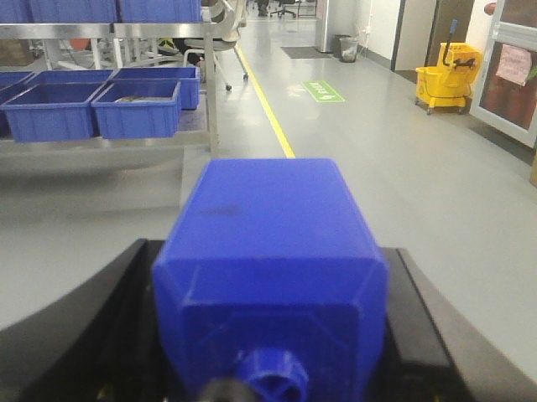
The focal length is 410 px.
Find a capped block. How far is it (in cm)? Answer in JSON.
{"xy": [268, 227], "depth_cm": 8.9}
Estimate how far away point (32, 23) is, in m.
1.507
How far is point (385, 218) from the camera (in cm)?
201.3
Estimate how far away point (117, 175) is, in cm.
239.0
